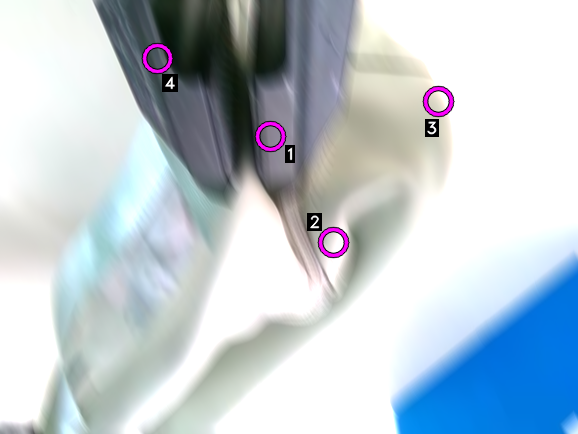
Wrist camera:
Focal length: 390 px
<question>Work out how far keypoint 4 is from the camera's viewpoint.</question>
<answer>5.8 cm</answer>
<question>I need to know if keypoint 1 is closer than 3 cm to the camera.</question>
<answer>no</answer>
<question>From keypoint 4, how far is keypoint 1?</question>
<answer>2.2 cm</answer>
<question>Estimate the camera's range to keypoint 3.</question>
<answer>10.9 cm</answer>
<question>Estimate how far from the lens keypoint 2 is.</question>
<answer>9.5 cm</answer>
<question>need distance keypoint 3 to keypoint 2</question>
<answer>5.2 cm</answer>
